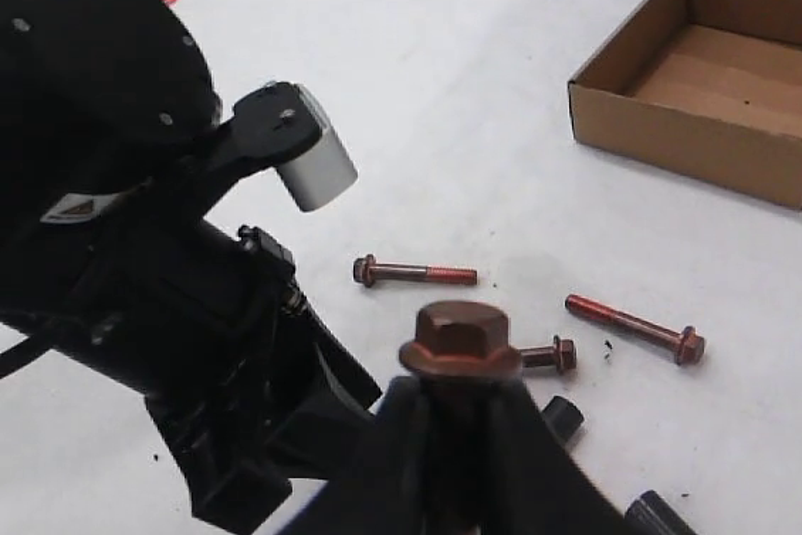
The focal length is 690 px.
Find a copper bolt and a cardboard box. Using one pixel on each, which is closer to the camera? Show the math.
Copper bolt: pixel (366, 270), depth: about 40.4 cm
Cardboard box: pixel (735, 81), depth: about 46.6 cm
Comparison: 40.4 < 46.6
Closer: copper bolt
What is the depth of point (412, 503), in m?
0.079
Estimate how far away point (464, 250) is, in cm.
42.0
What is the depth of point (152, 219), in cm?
21.3
